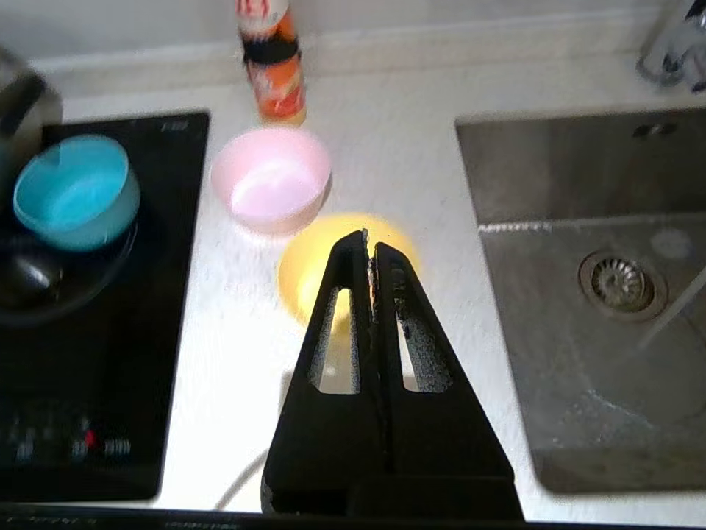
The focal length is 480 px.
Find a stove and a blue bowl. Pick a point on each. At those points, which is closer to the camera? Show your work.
Stove: at (31, 354), depth: about 42.7 cm
Blue bowl: at (75, 193), depth: about 50.5 cm
Comparison: 42.7 < 50.5
Closer to the camera: stove
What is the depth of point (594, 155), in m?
0.60
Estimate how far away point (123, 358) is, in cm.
41.8
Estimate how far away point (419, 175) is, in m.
0.49
